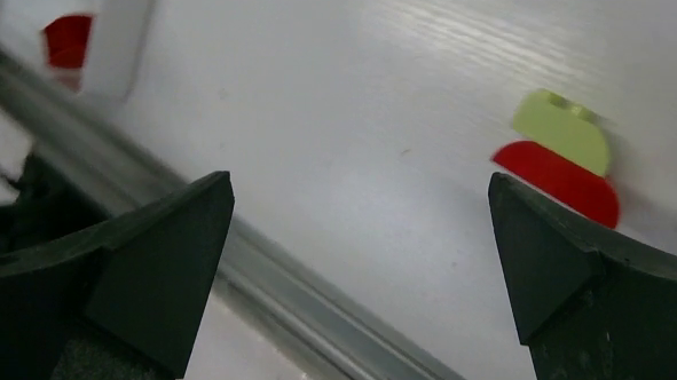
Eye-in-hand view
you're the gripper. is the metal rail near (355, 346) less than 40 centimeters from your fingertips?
yes
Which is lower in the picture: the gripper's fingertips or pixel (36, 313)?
pixel (36, 313)
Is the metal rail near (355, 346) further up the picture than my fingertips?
no
